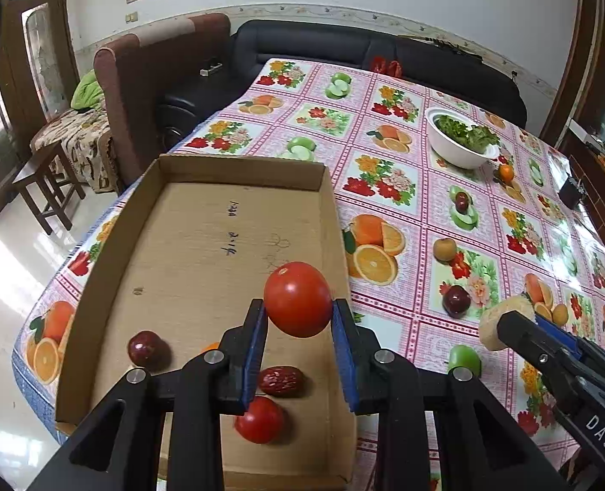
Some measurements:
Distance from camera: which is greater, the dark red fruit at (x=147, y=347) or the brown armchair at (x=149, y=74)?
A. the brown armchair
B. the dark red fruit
A
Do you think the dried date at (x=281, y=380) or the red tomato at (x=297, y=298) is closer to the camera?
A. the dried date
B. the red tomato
B
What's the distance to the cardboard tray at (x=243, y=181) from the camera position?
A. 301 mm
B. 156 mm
A
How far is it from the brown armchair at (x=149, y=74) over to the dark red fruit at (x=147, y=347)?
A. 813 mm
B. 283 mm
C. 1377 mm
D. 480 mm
C
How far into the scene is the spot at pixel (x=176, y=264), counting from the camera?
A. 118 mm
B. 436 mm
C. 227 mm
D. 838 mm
C
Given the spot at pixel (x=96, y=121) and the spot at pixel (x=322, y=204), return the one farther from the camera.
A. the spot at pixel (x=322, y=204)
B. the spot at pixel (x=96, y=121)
B
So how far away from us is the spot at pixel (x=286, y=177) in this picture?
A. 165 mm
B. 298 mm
B
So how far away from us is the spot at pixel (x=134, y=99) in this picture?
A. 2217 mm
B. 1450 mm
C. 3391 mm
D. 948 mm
D
